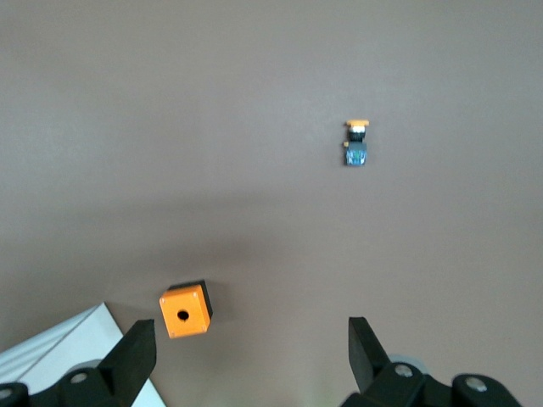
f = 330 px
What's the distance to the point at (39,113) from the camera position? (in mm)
The distance between the lens and the point at (39,113) is 598 millimeters.
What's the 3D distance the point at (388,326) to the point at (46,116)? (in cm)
The point at (46,116) lies at a distance from the point at (388,326) of about 76.8 centimeters.
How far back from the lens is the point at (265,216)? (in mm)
The camera is separated from the point at (265,216) by 622 millimeters.
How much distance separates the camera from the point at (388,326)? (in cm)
The point at (388,326) lies at roughly 65.6 centimeters from the camera.
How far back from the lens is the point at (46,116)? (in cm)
In camera coordinates, the point at (46,116) has a depth of 59.9 centimeters.
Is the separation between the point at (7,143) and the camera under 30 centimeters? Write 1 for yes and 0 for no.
0
